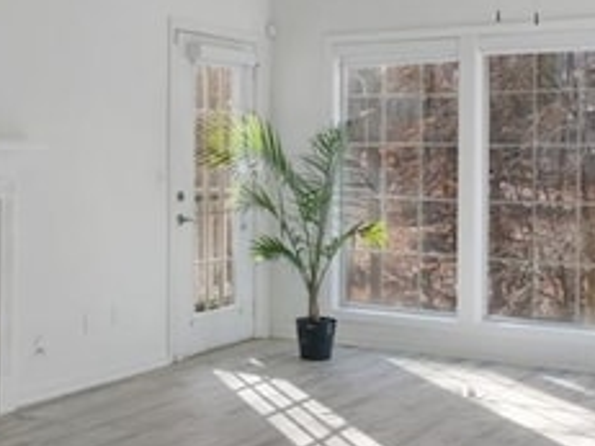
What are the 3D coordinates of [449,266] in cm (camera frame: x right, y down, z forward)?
(101, 29, 701)

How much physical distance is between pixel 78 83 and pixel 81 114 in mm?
171

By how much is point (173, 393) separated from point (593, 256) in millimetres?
2756

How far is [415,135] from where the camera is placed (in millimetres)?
7088

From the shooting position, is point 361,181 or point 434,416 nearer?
point 434,416

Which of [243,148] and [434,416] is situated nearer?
[434,416]

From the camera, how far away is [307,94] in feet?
24.0

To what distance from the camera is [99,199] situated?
19.3 ft

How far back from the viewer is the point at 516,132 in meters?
6.76

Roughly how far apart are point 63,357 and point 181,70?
1.97 metres

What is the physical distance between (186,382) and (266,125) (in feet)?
6.52

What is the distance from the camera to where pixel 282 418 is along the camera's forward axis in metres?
5.24

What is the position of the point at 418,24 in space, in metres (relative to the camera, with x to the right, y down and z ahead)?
(0.79, -1.31, 6.88)

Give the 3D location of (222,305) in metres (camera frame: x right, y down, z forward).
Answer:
(-0.52, 0.56, 7.12)

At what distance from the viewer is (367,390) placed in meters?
5.90

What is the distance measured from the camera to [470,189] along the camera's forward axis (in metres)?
6.86

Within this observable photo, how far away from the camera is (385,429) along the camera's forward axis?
16.7 feet

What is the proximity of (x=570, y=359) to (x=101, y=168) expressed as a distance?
309 centimetres

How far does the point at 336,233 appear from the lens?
23.7 feet

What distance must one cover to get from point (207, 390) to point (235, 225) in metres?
1.66
